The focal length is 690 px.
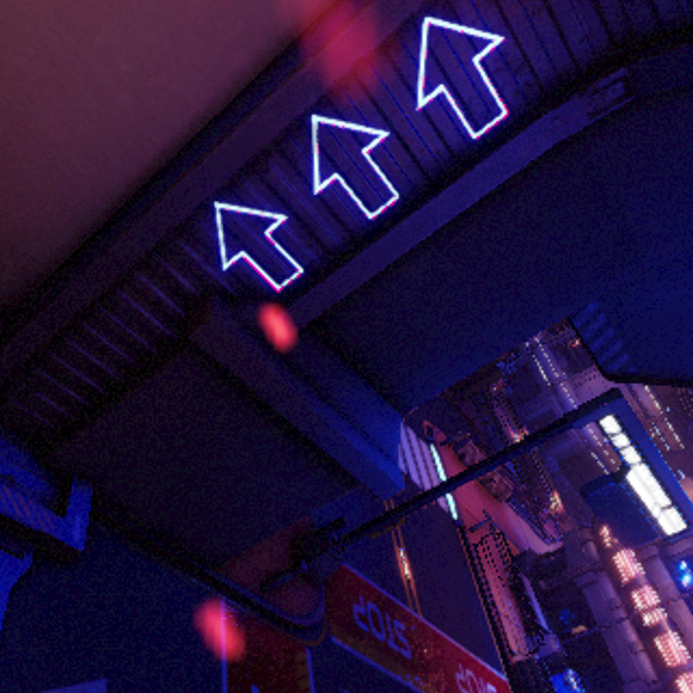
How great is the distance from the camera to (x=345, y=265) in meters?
8.92

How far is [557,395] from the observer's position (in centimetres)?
5699

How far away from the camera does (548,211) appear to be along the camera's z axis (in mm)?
9301

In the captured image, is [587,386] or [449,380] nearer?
[449,380]

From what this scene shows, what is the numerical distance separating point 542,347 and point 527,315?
5217 centimetres

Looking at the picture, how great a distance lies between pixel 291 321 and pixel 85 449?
3.68m

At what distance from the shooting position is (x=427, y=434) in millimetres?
31858

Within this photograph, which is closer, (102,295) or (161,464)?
(102,295)

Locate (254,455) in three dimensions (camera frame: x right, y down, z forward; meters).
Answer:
(-1.45, 1.72, 10.45)

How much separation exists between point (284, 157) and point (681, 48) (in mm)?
3918

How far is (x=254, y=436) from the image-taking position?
33.5ft

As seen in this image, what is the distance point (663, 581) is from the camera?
26.2 meters

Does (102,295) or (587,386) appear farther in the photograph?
(587,386)

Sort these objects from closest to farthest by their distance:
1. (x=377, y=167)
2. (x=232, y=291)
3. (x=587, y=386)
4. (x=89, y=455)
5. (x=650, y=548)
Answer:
(x=377, y=167), (x=232, y=291), (x=89, y=455), (x=650, y=548), (x=587, y=386)

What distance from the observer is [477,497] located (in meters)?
32.2

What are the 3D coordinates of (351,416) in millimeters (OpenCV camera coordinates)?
(35, 1102, 10343)

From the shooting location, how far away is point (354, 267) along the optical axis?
896 cm

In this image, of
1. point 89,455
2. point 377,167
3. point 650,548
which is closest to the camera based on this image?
point 377,167

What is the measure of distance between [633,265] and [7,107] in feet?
26.2

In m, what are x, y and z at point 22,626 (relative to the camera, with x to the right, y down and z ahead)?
(-4.23, 3.66, 8.14)

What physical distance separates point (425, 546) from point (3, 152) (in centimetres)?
1873

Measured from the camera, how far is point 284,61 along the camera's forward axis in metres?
7.86

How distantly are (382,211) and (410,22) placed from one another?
1972 mm
